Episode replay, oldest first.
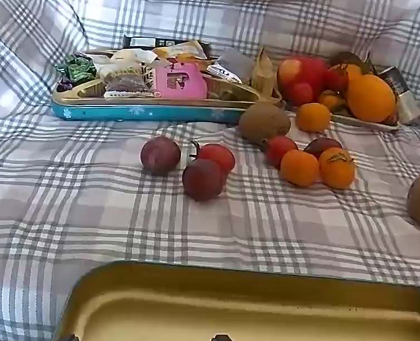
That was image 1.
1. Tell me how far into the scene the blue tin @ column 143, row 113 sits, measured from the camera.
Approximately 50.6 centimetres.
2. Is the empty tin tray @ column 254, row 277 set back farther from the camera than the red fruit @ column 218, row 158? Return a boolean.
False
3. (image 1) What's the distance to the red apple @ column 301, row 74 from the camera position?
Approximately 56.9 centimetres.
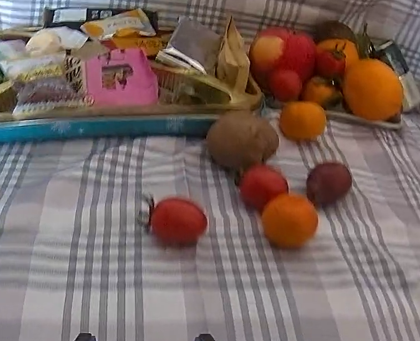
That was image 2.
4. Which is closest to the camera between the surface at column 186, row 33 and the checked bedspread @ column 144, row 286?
The checked bedspread @ column 144, row 286.
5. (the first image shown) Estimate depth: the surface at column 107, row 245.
Approximately 31.1 centimetres.
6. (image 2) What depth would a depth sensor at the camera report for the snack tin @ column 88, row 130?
Approximately 35.0 centimetres.
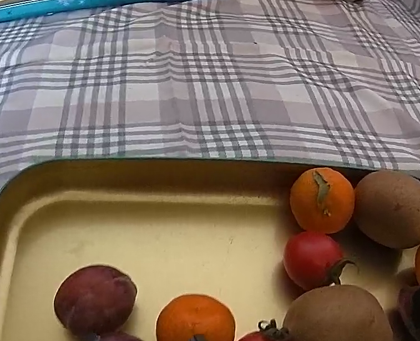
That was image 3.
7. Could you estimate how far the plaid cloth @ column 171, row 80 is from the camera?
Approximately 33.7 centimetres.
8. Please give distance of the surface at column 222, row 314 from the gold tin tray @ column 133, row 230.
Approximately 8.8 centimetres.
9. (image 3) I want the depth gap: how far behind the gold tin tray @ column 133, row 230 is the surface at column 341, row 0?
Approximately 24.7 centimetres.
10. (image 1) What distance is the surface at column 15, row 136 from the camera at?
Approximately 46.0 centimetres.
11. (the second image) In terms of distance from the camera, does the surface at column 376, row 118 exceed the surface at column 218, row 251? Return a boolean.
True
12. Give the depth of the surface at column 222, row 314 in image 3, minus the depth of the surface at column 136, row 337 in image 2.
-2.9 centimetres.
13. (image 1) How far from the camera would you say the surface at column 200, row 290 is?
Approximately 29.5 centimetres.
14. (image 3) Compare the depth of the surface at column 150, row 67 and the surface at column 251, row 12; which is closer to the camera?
The surface at column 150, row 67.
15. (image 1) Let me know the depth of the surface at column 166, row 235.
Approximately 33.1 centimetres.
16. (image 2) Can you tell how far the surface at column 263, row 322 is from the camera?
Approximately 24.0 centimetres.
